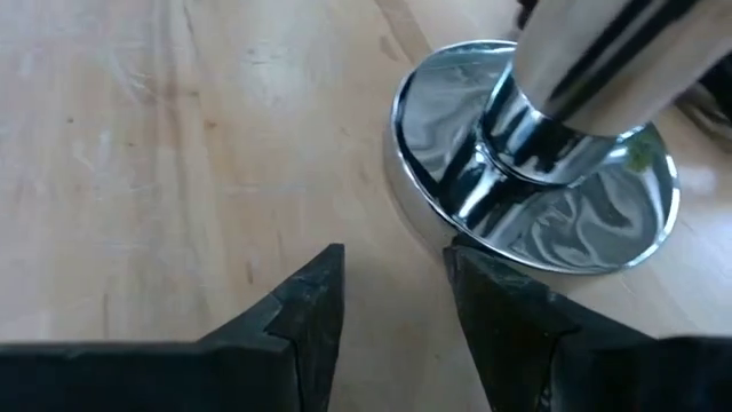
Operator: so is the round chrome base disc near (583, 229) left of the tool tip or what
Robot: Nope.
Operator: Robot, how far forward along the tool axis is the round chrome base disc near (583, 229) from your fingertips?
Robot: 0.007 m ahead.
